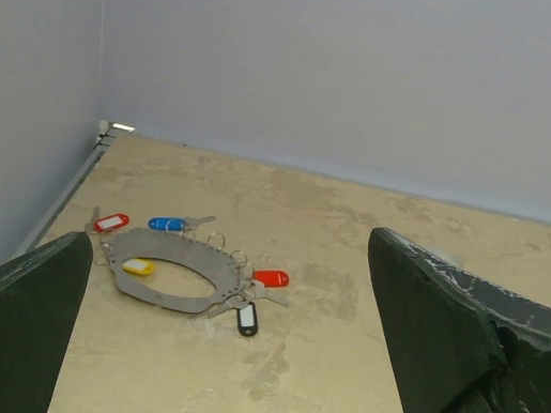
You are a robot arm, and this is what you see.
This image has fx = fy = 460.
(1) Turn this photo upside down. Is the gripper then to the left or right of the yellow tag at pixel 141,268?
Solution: Left
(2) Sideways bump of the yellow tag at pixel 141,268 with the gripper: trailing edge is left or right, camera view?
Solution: Right
